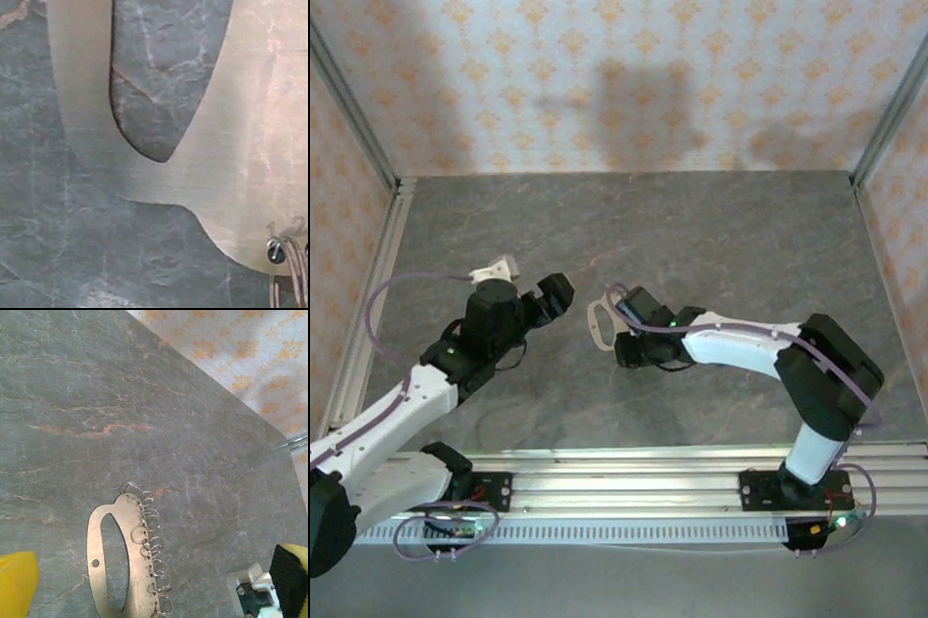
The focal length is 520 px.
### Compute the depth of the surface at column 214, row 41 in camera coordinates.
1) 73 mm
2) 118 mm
2

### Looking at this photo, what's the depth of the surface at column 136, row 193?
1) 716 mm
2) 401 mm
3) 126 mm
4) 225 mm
3

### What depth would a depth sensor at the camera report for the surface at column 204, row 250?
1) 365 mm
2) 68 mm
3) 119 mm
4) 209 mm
3

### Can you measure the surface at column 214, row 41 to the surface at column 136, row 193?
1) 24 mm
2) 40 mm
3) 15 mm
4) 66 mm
2

